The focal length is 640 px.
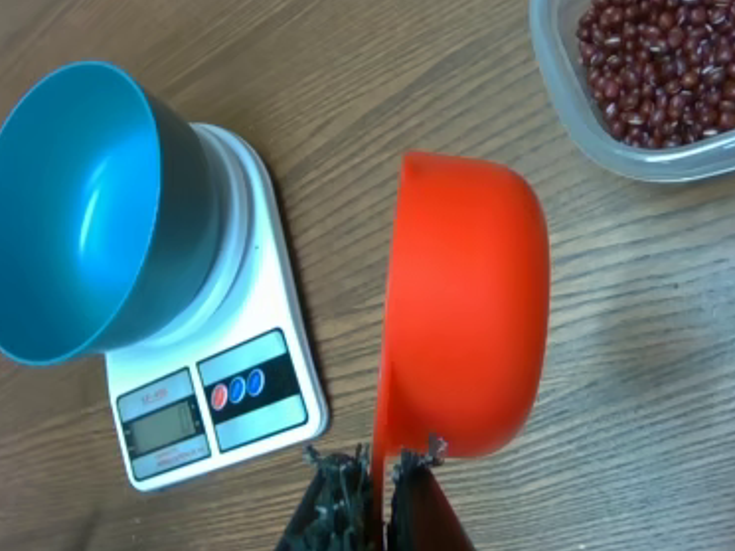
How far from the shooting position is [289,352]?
35.7 cm

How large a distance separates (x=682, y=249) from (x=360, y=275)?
16.8cm

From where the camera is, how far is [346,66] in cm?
39.2

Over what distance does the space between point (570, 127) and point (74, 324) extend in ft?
1.014

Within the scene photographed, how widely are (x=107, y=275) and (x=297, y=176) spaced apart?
13.9 cm

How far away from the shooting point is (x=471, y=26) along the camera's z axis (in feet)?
1.150

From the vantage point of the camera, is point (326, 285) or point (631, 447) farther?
point (326, 285)

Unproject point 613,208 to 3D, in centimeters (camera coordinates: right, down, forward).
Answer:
(11.6, -3.2, 29.6)

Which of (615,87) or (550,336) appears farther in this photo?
(550,336)

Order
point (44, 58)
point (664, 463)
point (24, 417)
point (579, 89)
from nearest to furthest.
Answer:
point (579, 89), point (664, 463), point (24, 417), point (44, 58)

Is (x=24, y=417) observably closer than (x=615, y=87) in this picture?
No

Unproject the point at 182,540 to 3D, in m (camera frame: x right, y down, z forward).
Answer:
(-0.113, 0.163, 0.403)

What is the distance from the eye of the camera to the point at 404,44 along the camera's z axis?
37.2cm

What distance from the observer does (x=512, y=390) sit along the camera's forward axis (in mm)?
109

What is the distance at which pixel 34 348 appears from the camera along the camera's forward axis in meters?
0.358

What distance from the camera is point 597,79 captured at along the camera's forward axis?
0.262 metres

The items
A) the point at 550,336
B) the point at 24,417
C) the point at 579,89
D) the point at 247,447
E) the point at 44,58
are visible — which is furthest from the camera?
the point at 44,58

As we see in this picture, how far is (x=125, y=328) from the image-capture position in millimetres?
327

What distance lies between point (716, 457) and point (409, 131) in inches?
8.74

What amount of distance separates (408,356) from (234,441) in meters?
0.291

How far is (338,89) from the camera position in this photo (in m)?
0.392

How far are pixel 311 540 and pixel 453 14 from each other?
0.344 m

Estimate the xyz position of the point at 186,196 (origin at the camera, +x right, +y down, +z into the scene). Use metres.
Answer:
(-0.091, -0.040, 0.327)
